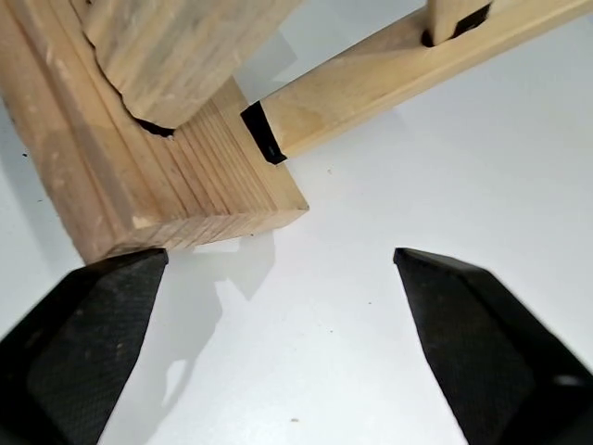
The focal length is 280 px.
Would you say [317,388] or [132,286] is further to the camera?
[317,388]

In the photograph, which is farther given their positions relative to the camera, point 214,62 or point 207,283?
point 207,283

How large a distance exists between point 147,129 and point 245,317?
114mm

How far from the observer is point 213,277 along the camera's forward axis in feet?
0.564

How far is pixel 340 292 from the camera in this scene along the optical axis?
183 millimetres

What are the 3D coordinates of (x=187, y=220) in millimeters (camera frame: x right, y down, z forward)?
(-35, -6, 94)

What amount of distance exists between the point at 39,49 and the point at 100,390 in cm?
10.2

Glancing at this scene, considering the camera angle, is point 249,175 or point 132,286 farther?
point 249,175

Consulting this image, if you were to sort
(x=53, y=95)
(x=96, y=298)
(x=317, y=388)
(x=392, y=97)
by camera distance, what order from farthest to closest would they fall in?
(x=317, y=388), (x=392, y=97), (x=53, y=95), (x=96, y=298)

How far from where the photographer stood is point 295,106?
0.138 m

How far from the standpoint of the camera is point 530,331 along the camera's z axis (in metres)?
0.054

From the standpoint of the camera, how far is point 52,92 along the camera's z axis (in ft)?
0.279

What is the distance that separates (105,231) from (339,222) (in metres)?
0.142

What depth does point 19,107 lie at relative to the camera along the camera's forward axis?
9.0 cm

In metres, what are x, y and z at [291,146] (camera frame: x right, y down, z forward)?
(0.000, -0.047, 0.142)

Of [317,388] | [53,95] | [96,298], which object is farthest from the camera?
[317,388]

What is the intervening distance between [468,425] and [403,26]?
14.1 centimetres

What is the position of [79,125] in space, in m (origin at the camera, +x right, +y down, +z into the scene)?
(-0.063, -0.033, 0.083)

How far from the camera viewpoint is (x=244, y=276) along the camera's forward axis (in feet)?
0.575

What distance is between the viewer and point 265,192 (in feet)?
0.464

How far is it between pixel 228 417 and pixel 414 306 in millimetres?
123

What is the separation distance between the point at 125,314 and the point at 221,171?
6.7 cm

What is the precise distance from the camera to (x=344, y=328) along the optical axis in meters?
0.177
